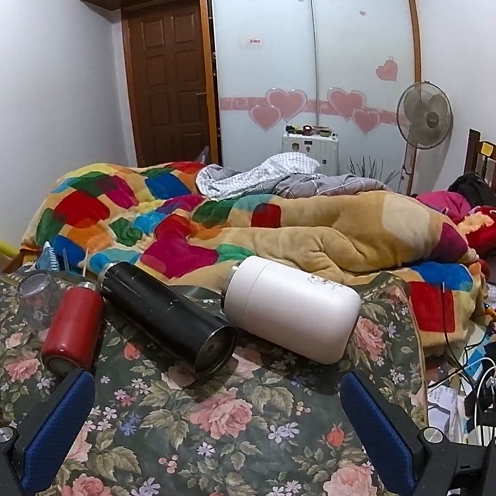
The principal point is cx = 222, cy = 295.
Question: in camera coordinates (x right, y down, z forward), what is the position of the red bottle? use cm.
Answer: (-15.6, 3.9, 29.7)

